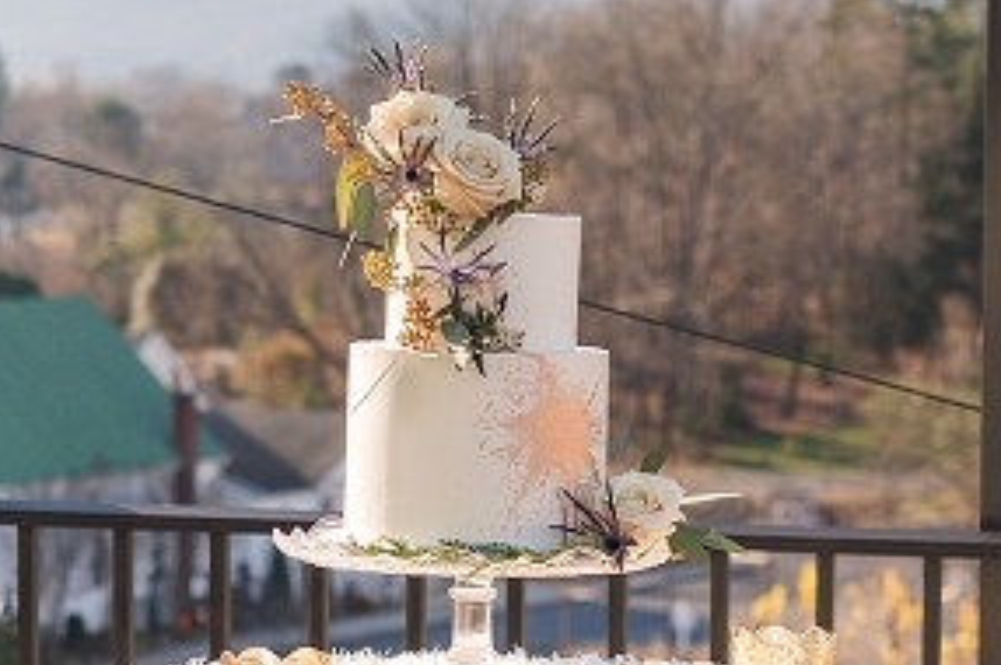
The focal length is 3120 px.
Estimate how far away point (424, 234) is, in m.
2.152
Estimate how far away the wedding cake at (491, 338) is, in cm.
215.4
